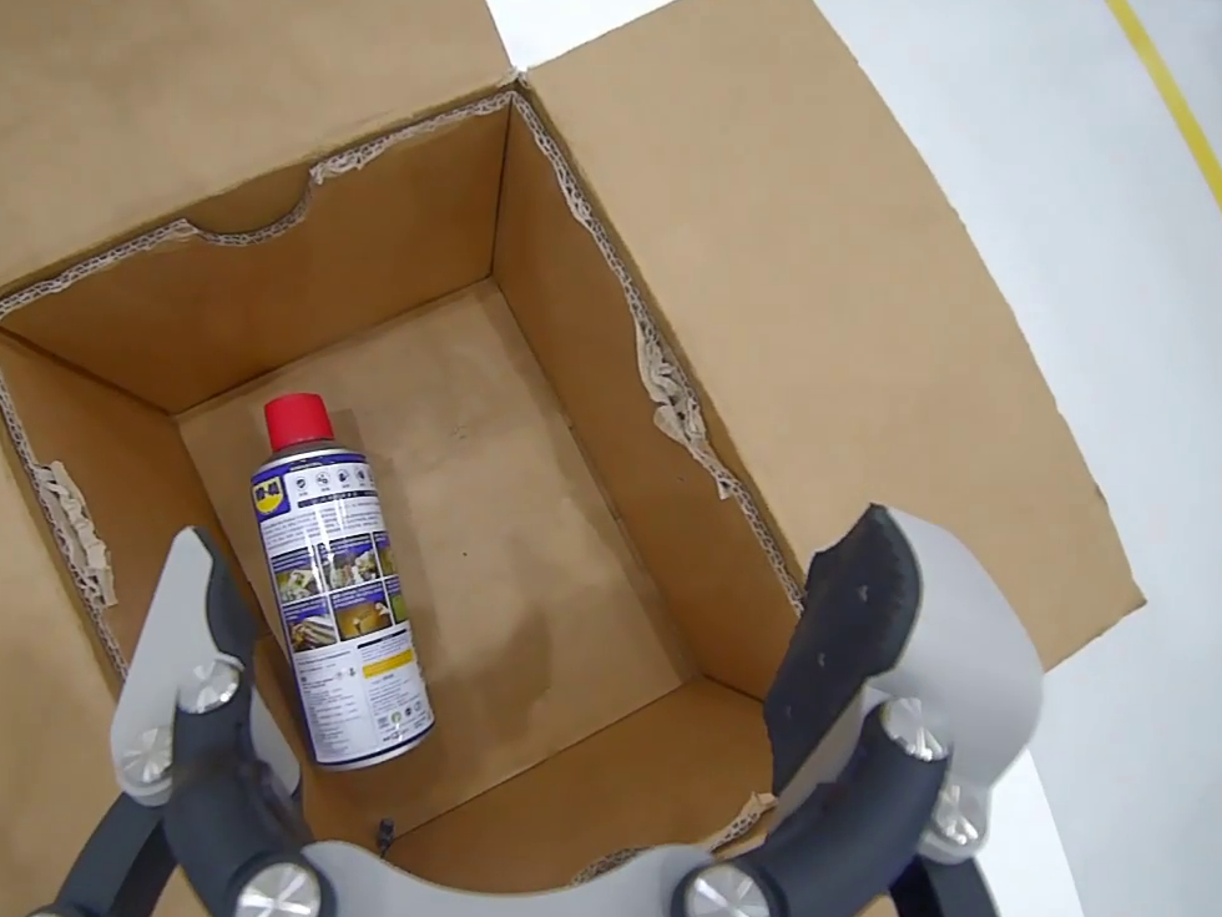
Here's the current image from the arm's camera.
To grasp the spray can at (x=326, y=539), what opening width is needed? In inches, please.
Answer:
2.4 inches
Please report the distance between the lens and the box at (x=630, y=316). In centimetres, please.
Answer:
24.2 centimetres
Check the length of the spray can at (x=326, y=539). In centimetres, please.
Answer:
19.5 centimetres
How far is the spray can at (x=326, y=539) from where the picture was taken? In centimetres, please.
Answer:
29.9 centimetres
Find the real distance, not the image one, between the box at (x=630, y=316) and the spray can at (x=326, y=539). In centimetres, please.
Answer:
18.1 centimetres
